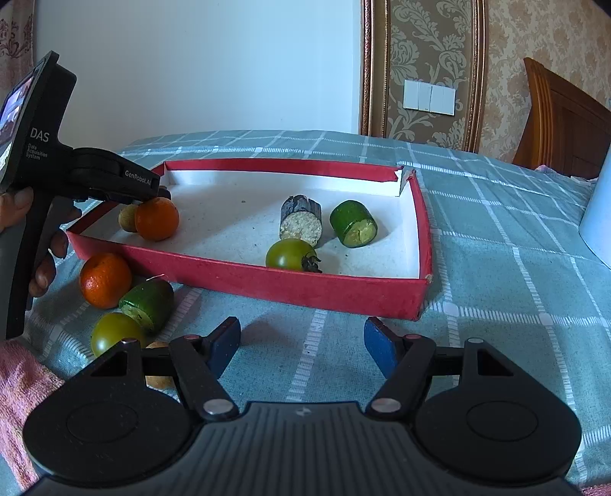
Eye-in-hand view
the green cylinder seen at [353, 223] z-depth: 0.214m
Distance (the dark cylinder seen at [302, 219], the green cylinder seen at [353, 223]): 0.039m
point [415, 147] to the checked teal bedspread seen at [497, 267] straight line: 0.369m
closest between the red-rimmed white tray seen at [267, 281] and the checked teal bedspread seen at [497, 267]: the red-rimmed white tray
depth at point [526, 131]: 0.710m
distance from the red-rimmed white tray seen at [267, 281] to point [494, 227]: 0.257m
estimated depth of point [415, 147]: 0.503m
